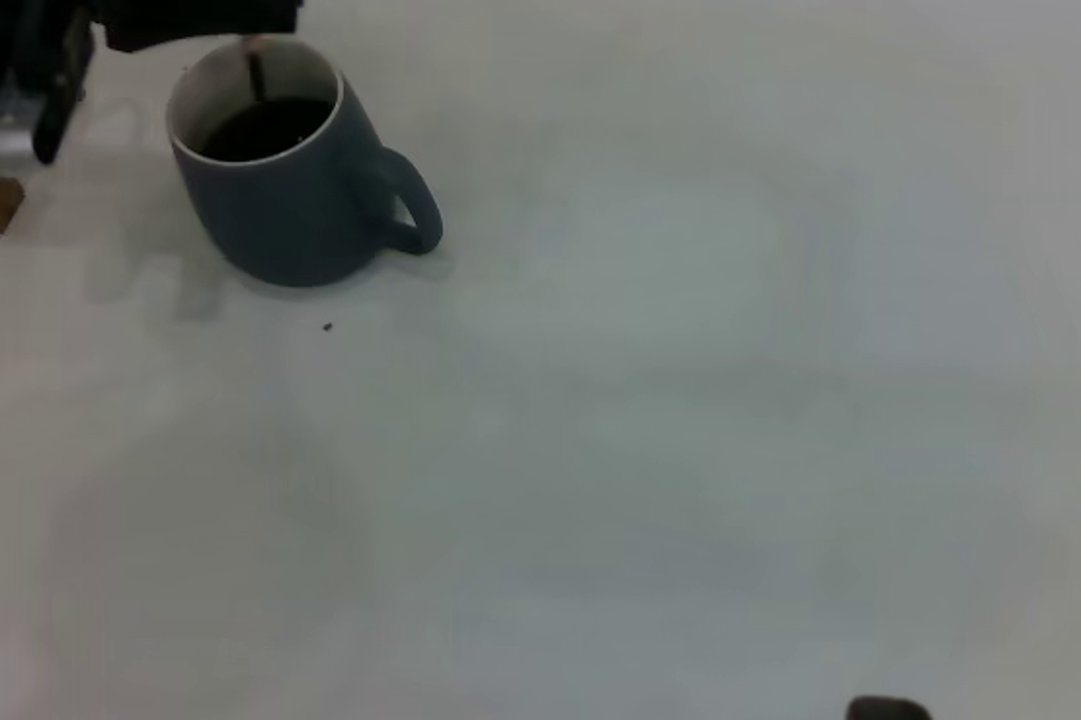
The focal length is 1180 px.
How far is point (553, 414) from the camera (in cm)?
49.2
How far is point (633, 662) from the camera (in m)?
0.44
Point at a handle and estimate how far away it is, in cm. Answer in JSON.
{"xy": [414, 239], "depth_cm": 51.9}
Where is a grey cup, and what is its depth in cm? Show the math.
Pixel: (301, 215)
Edge pixels: (212, 236), (365, 116)
Span in pixels = √((365 - 212)² + (236 - 116)²) = 194 px
Actual span ≈ 8.3 cm
Distance = focal length × actual span / span in pixels = 1180 × 8.3 / 194 = 50.5 cm
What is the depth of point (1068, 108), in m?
0.56
